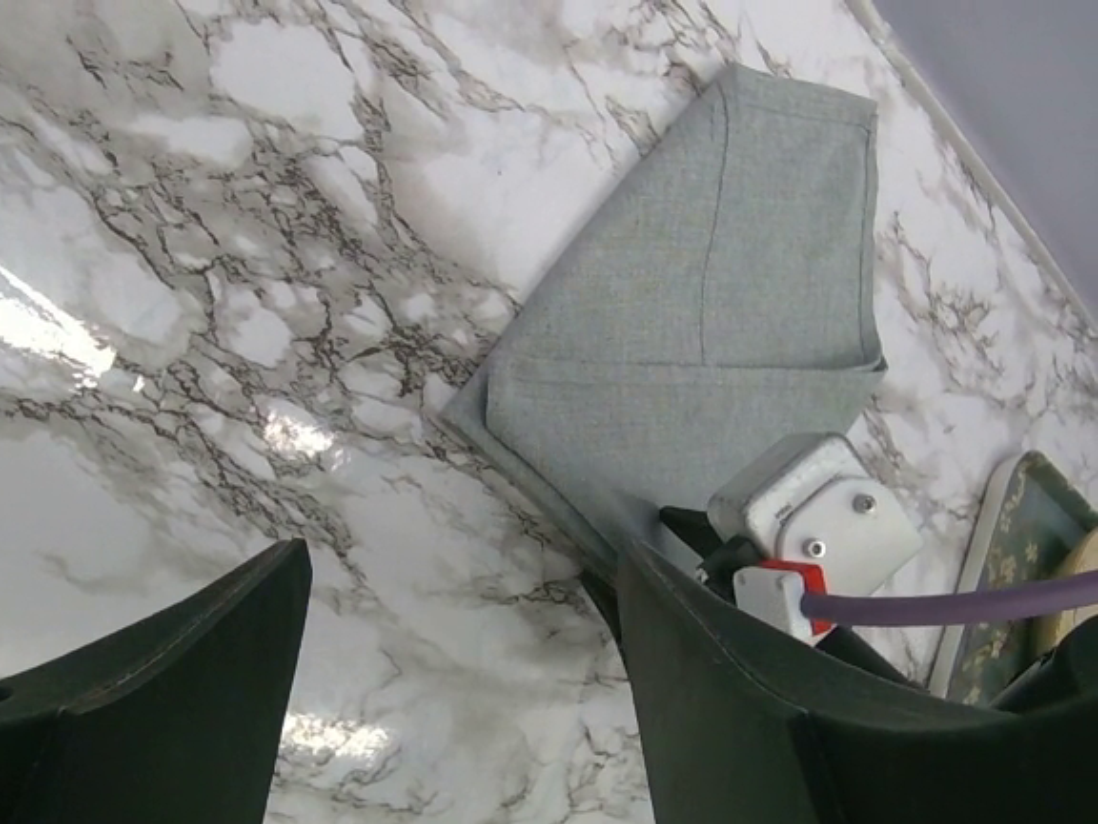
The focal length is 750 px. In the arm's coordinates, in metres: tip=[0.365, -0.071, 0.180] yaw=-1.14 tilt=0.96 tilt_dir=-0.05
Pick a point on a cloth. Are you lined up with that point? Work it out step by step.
Cloth: at (698, 329)
Where the gripper would land if lowered straight down: (244, 493)
Offset right in the image ≈ 0.239 m
Offset up in the image ≈ 0.077 m
Image right, in the arm's axes = (cos(yaw), sin(yaw)) = (cos(-1.14), sin(-1.14)) = (0.418, -0.909)
Image up, in the arm's axes = (-sin(yaw), cos(yaw)) = (0.909, 0.418)
Move = offset right × image right + offset up × image up = 0.239 × (0.418, -0.909) + 0.077 × (0.909, 0.418) = (0.170, -0.185) m
Target = tip + move = (0.365, -0.071) + (0.170, -0.185) = (0.535, -0.256) m
Distance to move = √(0.170² + (-0.185)²) = 0.251 m
Lined up (within 0.02 m)? 0.251 ≥ 0.02, so no
